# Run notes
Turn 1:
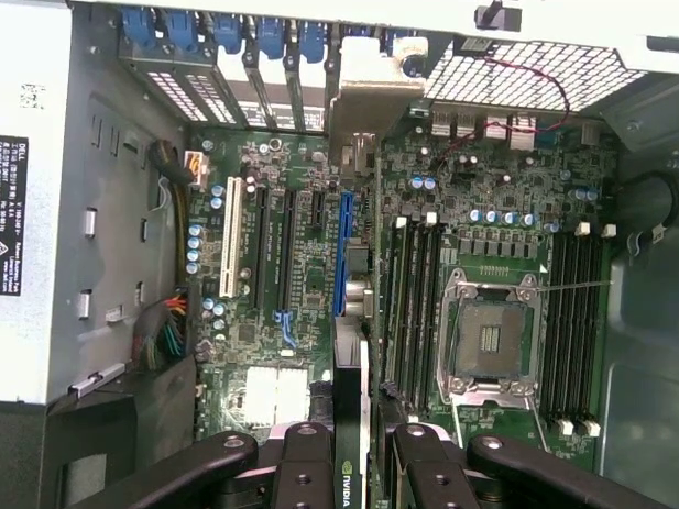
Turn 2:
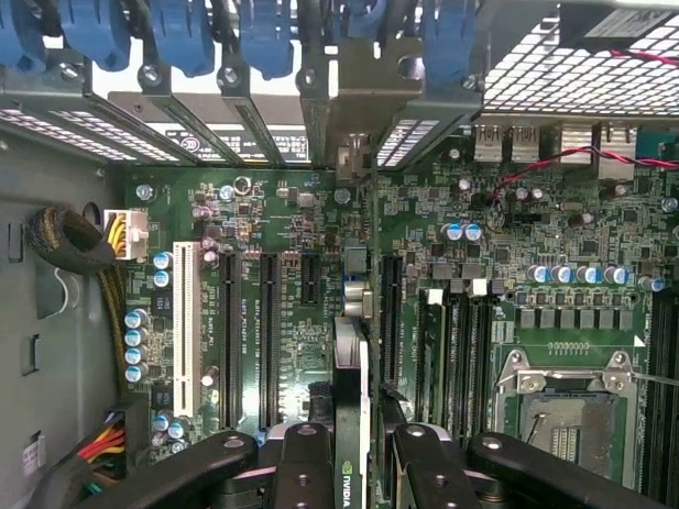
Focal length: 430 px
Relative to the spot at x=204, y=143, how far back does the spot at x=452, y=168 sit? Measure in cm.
4.9
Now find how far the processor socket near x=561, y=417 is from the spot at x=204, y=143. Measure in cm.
22.2
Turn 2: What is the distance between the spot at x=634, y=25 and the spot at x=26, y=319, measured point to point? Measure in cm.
20.1
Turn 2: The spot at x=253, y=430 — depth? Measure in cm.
22.2
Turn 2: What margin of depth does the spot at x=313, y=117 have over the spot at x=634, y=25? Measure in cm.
4.7
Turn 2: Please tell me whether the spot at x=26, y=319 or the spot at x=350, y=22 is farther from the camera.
spot at x=26, y=319
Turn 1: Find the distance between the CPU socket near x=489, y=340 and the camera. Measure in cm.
32.7
